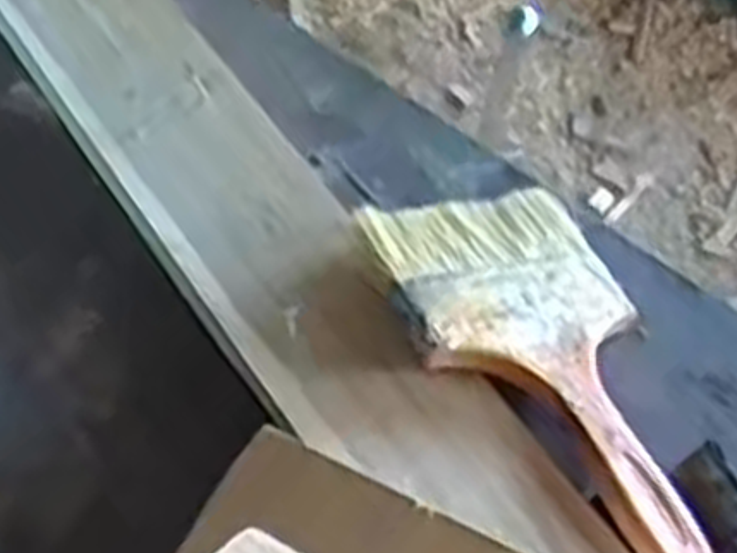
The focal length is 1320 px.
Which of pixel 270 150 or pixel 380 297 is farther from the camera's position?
pixel 270 150

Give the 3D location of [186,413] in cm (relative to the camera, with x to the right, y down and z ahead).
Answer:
(-6.4, 4.8, 46.7)

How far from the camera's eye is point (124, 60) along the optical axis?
56.1cm

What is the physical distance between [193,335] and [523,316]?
4.91 inches

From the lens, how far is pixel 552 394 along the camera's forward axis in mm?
447

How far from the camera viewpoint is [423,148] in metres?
0.551

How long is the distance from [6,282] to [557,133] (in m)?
1.220

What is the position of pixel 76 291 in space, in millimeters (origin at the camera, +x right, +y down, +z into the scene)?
(-113, 6, 519)

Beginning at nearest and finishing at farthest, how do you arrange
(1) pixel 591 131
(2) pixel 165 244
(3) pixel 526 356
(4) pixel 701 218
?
(3) pixel 526 356 → (2) pixel 165 244 → (4) pixel 701 218 → (1) pixel 591 131

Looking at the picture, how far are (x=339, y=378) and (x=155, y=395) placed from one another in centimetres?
6.9

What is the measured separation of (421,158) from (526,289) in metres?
0.098

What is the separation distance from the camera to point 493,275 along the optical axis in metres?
0.476

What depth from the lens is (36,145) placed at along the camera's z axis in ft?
1.868

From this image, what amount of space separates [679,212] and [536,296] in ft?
3.725

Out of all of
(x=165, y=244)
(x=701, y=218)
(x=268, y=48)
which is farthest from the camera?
(x=701, y=218)

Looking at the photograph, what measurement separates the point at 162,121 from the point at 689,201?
3.731 ft

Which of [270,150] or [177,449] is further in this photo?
[270,150]

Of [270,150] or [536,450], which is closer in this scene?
[536,450]

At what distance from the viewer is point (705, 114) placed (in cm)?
164.1

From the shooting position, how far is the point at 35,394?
0.489 metres

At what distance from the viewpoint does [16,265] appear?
52.9cm

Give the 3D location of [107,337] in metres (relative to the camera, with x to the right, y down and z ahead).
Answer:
(-0.098, 0.023, 0.503)

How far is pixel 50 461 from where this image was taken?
467 millimetres
